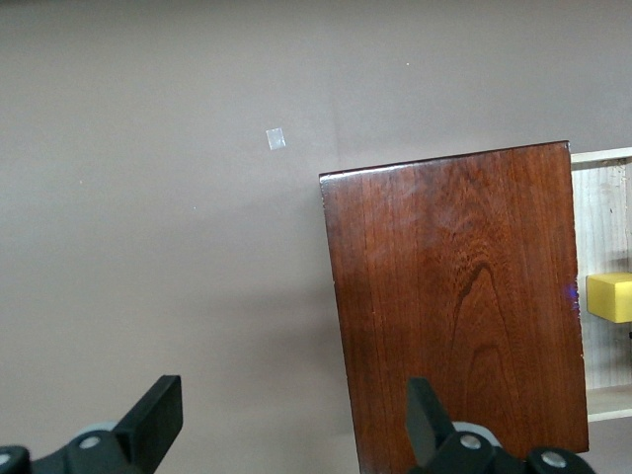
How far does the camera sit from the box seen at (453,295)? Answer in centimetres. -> The camera is 40 centimetres from the box seen at (453,295).
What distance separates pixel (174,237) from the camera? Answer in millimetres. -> Looks like 603 millimetres.
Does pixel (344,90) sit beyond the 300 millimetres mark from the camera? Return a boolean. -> true
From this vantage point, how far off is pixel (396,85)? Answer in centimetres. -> Estimated at 58 centimetres.
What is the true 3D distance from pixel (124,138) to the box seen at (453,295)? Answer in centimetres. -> Estimated: 52 centimetres.
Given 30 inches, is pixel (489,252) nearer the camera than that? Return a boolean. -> true
